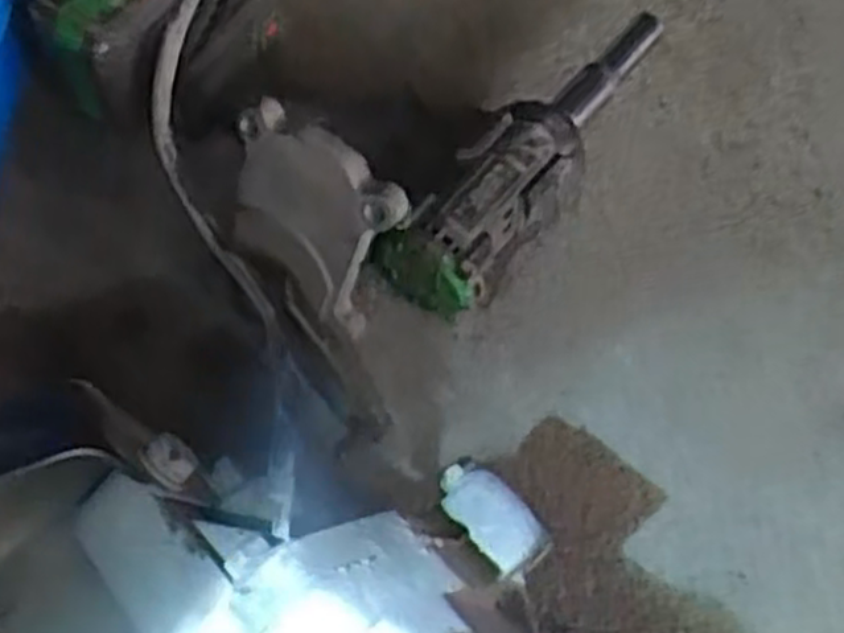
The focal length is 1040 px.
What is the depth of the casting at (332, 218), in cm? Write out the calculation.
Edge pixels: (264, 99), (356, 339)
True span ~ 11.3 cm
Apparent span = sqrt((356 - 264)**2 + (339 - 99)**2) = 257 px
Distance = focal length * true span / apparent span = 1040 * 11.3 / 257 = 45.7 cm
